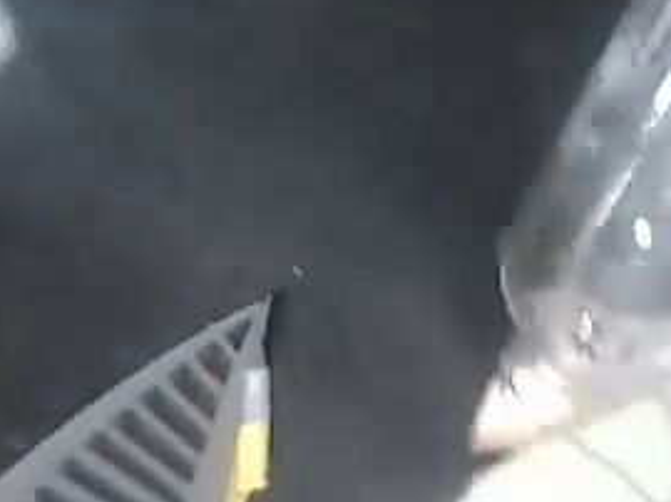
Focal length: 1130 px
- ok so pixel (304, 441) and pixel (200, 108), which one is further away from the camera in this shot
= pixel (304, 441)
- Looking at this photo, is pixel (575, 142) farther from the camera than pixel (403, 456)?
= No
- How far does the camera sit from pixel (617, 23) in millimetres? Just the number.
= 187
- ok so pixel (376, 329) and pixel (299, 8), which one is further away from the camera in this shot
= pixel (376, 329)
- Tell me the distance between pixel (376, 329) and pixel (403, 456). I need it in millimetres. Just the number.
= 38
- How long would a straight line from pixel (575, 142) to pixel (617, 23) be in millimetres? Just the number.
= 24
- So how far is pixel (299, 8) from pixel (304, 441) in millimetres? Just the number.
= 102
